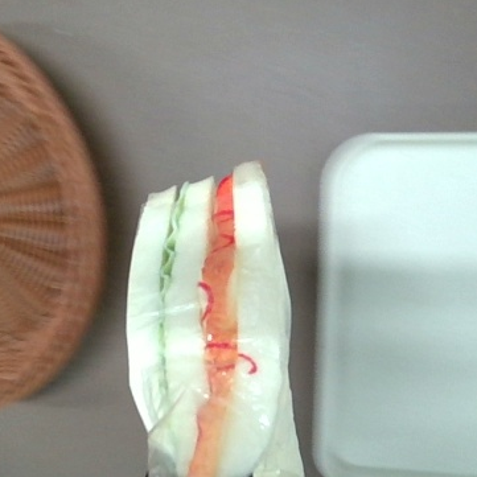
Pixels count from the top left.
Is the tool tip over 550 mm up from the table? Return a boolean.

false

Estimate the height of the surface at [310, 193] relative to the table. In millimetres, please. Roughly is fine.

0 mm

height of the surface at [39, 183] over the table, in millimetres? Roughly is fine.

16 mm

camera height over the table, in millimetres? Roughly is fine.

366 mm

